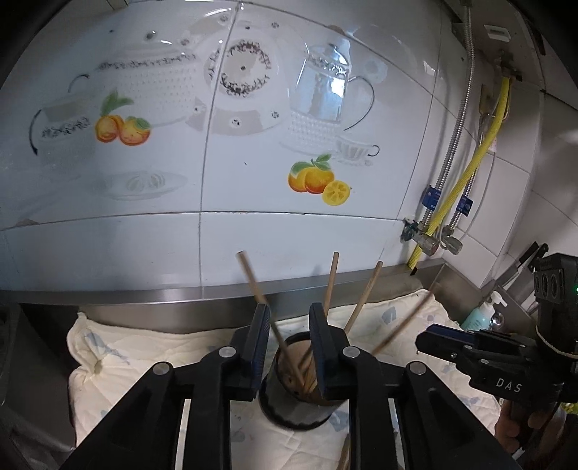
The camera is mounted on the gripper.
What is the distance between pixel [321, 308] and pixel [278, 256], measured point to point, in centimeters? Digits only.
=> 20.5
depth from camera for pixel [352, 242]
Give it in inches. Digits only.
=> 14.2
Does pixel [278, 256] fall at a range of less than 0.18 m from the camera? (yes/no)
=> No.
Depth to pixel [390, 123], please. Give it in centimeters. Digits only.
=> 26.1
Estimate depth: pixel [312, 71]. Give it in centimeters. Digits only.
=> 18.8
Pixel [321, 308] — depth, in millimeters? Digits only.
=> 114
